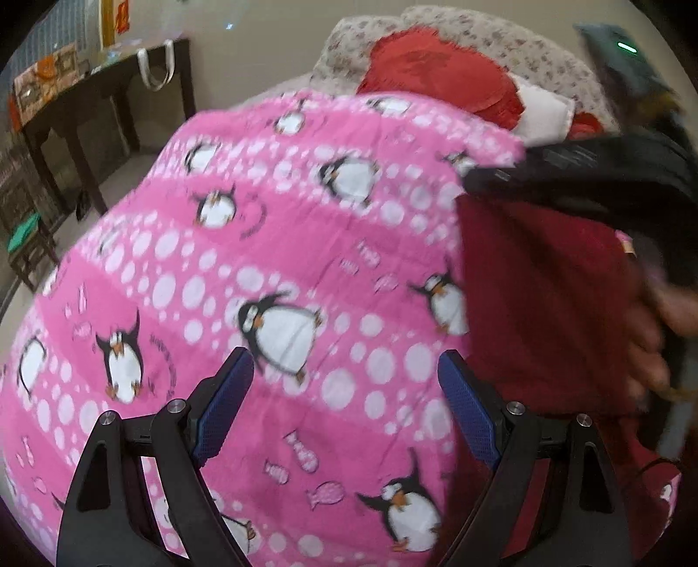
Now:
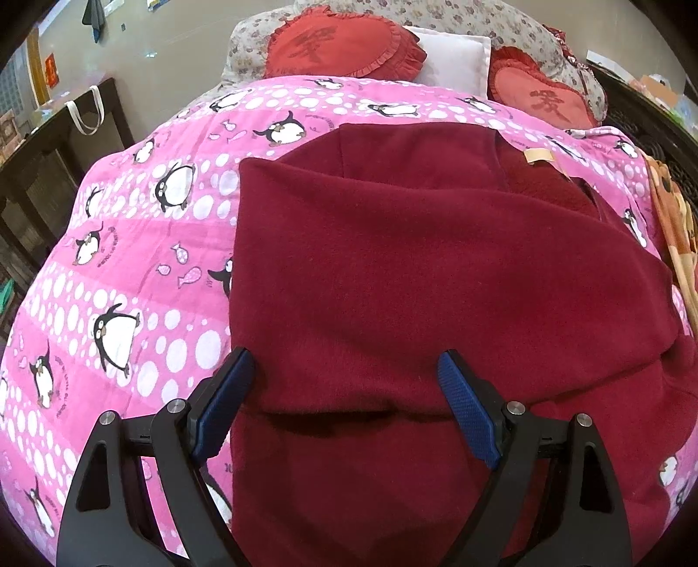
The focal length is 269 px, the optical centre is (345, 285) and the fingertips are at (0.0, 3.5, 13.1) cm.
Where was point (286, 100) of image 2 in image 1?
[454, 131]
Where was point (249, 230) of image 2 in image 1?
[483, 261]
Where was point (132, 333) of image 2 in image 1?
[312, 332]
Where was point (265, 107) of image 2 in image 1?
[435, 130]
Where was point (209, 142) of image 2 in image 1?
[388, 145]
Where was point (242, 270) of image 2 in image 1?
[479, 297]
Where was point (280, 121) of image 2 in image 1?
[458, 154]
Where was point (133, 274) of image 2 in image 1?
[306, 262]
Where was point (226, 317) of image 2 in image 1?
[433, 333]
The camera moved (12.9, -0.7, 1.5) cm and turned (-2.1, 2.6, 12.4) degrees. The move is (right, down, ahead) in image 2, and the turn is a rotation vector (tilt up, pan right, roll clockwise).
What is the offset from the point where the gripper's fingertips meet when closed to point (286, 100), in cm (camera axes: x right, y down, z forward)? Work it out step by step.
In image 1: (454, 131)
Lens distortion: too large to triangulate
Depth by eye ≈ 22.7 cm
Right of the camera ≈ -6.1 cm
Down from the camera ≈ -19.2 cm
Offset = (right, down, depth) − fingertips = (-6.1, -19.2, 22.7) − (0.0, 3.5, 13.1) = (-6.1, -22.7, 9.6) cm
Between the fingers? no
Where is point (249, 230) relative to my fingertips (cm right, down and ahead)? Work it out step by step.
In image 1: (483, 261)
Lens distortion: too large to triangulate
Depth by eye ≈ 14.1 cm
Right of the camera ≈ -5.3 cm
Down from the camera ≈ -3.1 cm
Offset = (right, down, depth) − fingertips = (-5.3, -3.1, 14.1) − (0.0, 3.5, 13.1) = (-5.3, -6.6, 1.0) cm
Between the fingers? no
